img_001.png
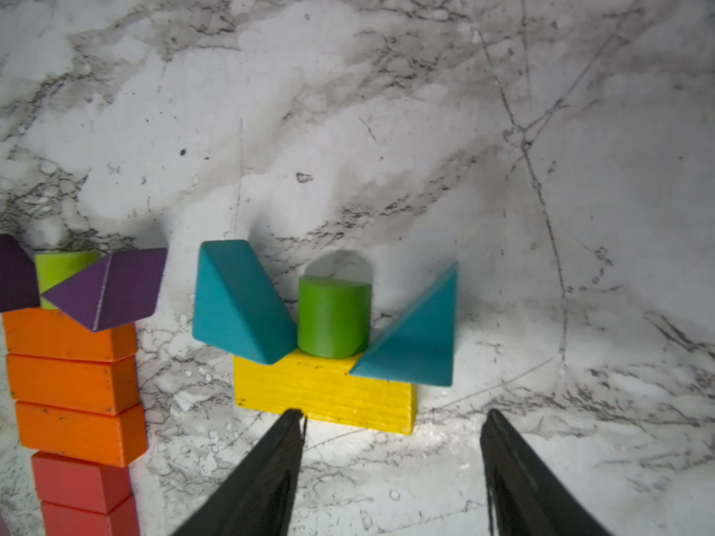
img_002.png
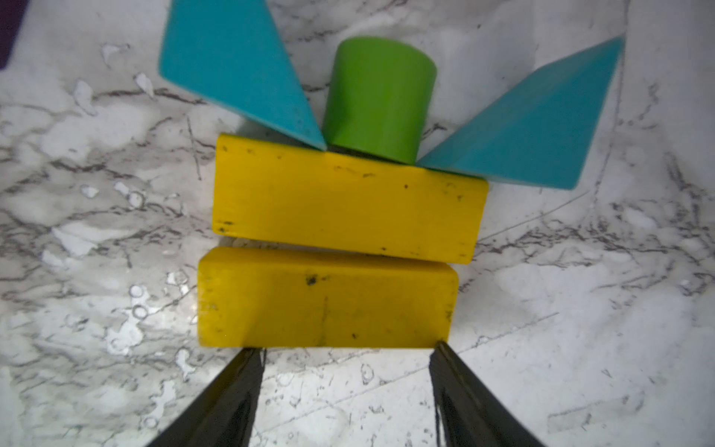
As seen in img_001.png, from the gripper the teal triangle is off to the left.
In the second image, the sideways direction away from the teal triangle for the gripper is left.
